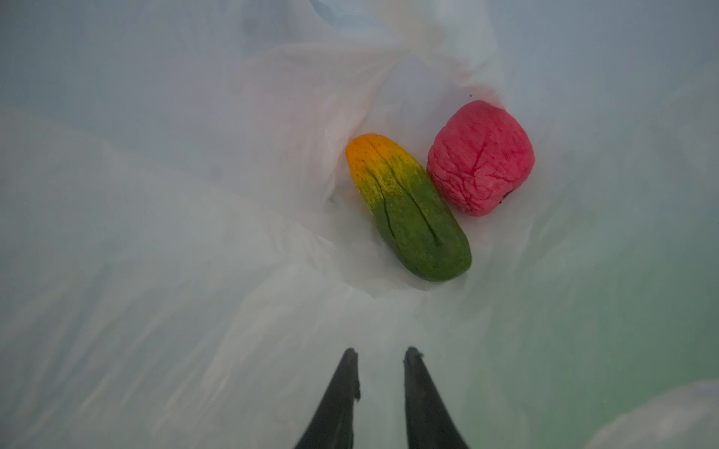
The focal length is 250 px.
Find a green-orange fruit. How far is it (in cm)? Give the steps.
Location: (408, 210)
Edge pixels: (359, 136), (452, 278)
Apparent span = √((452 − 359)² + (278 − 136)²) = 170 px
Physical span ≈ 12.3 cm
Distance from the camera = focal length × physical span / apparent span = 250 × 12.3 / 170 = 18.1 cm
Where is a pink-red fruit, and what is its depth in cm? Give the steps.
Location: (481, 155)
Edge pixels: (446, 125), (512, 191)
Apparent span = √((512 − 446)² + (191 − 125)²) = 93 px
Physical span ≈ 6.2 cm
Distance from the camera = focal length × physical span / apparent span = 250 × 6.2 / 93 = 16.7 cm
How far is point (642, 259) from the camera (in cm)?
18.5
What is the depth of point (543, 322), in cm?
17.1
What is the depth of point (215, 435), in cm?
15.3
